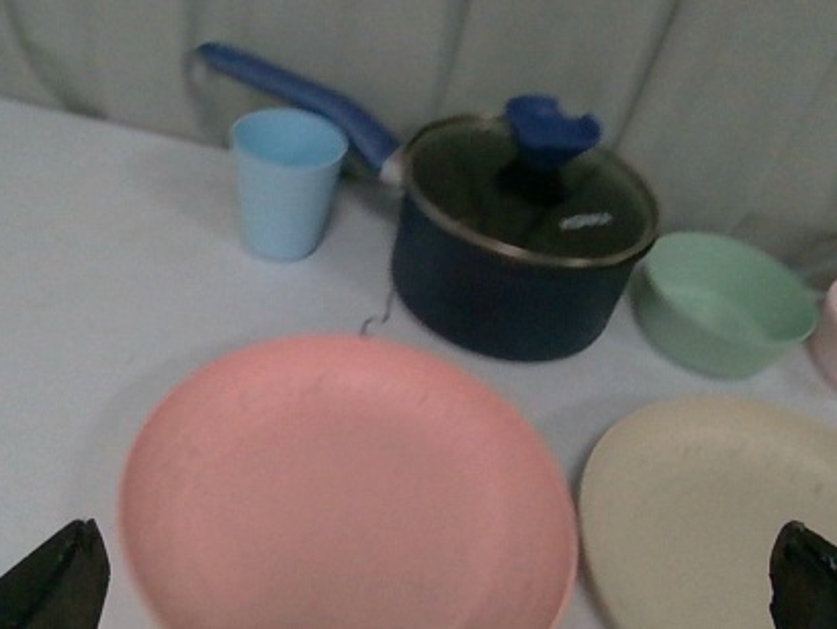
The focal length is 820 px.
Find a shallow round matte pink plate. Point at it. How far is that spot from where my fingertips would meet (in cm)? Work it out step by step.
Where the fingertips would meet: pixel (419, 528), depth ≈ 10.2 cm
Shallow round matte pink plate: pixel (350, 519), depth ≈ 42.7 cm
Forward = object depth − fingertip depth = 42.7 − 10.2 = 32.5 cm
Right of the fingertips ≈ -0.7 cm
Down from the fingertips ≈ 6.4 cm
Total distance = √(forward² + right² + down²) = √(32.5² + (-0.7)² + 6.4²) = 33.1 cm
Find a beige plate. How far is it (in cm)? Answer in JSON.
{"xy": [690, 486], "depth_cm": 47.0}
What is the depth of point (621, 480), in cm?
45.8
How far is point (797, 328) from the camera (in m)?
0.546
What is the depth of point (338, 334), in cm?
53.4
